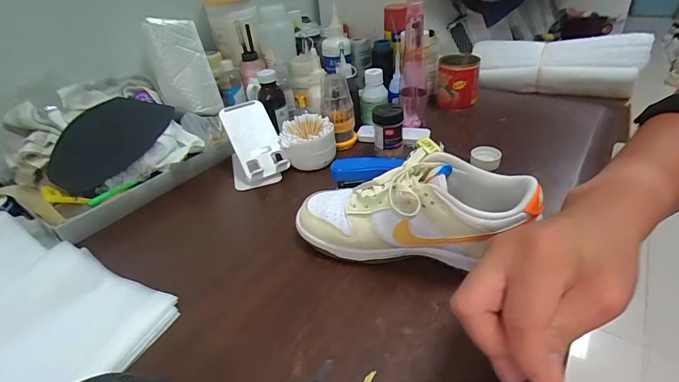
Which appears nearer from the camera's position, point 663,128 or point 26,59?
point 663,128

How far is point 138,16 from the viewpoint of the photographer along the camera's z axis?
0.557m

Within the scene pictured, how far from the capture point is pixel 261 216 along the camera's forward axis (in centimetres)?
47.1

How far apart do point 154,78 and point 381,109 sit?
39.5 centimetres

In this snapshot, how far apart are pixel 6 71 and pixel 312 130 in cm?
56.6

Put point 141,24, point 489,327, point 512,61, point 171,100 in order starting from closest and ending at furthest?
point 489,327 < point 141,24 < point 171,100 < point 512,61

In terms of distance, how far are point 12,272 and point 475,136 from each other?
2.047 feet

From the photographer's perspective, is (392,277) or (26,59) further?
(26,59)

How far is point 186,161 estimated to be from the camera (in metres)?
0.545

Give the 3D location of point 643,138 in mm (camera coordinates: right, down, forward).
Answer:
(236, -41, 282)

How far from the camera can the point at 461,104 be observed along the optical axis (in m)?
0.674

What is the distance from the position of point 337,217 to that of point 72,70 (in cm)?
60.1

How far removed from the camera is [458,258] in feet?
1.150

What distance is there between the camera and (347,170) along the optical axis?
0.444 m

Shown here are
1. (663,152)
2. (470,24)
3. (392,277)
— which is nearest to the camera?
(663,152)

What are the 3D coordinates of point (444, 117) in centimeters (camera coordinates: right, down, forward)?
(18.7, -13.1, 64.7)

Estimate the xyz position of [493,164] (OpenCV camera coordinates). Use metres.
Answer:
(0.213, -0.036, 0.501)

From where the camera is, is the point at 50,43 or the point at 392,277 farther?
the point at 50,43

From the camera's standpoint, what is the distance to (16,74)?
0.647 metres

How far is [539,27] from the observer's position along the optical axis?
5.002 ft

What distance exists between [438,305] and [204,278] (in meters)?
0.249

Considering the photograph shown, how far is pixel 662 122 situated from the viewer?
28.3 cm

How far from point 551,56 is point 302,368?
0.749 metres
